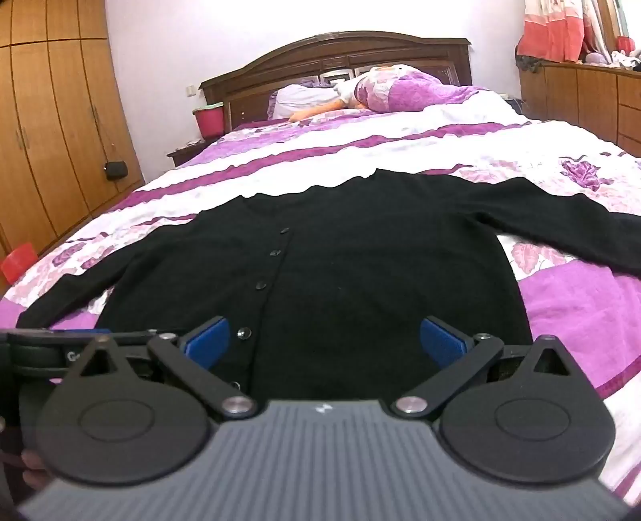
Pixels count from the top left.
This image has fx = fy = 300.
**Question:** Need depth of pixel 531,131 from the camera.
**Answer:** approximately 0.54 meters

**Question:** Estimate the distance from the camera to pixel 561,250.
**Answer:** approximately 0.24 meters

**Question:** Give me the direct distance from pixel 132,94 to pixel 531,131.
**Answer:** approximately 3.04 meters

**Question:** what is distance of pixel 241,188 to the camera
**Answer:** approximately 0.60 meters

